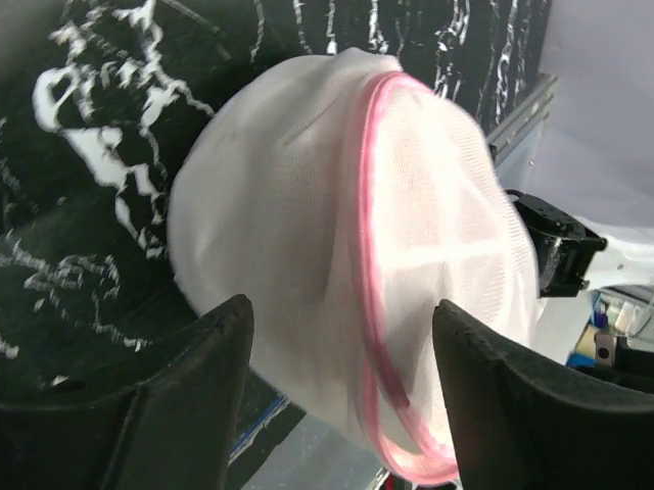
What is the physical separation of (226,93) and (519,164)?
0.550 meters

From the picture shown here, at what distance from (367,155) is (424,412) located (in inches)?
3.11

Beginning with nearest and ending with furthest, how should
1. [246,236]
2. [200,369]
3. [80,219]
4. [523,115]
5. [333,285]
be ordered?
[200,369]
[333,285]
[246,236]
[80,219]
[523,115]

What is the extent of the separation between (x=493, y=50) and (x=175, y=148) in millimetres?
350

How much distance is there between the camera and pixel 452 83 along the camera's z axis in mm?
382

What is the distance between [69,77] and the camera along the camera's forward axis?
159 millimetres

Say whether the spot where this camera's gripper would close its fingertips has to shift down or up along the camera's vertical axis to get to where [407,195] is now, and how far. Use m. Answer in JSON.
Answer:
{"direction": "up", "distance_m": 0.034}

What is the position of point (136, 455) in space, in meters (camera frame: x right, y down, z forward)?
(-0.029, 0.032, 0.068)

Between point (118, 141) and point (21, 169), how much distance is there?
35 millimetres

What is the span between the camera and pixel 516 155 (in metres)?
0.616

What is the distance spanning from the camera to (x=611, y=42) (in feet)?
1.727

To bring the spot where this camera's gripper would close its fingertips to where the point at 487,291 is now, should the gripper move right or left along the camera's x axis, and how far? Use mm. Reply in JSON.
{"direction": "right", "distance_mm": 52}

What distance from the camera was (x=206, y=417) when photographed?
0.330 ft

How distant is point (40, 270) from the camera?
177 millimetres

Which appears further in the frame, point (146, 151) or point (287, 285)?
point (146, 151)

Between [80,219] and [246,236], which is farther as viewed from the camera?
[80,219]

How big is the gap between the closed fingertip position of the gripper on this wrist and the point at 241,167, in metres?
0.061

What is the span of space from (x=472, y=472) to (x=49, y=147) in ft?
0.563

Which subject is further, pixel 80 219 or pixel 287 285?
pixel 80 219

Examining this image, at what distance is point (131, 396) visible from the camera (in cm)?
6.7

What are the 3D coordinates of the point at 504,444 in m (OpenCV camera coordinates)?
(0.032, 0.037, 0.078)

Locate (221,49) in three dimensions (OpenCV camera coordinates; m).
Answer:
(-0.047, -0.087, 0.200)

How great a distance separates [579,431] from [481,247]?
0.342ft

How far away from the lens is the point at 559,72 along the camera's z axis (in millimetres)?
592

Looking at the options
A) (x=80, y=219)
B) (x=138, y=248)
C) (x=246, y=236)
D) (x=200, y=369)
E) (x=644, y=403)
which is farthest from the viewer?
(x=138, y=248)

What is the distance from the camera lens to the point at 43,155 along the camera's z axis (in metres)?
0.162

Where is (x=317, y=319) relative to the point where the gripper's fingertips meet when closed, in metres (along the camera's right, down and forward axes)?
(-0.008, 0.004, -0.011)
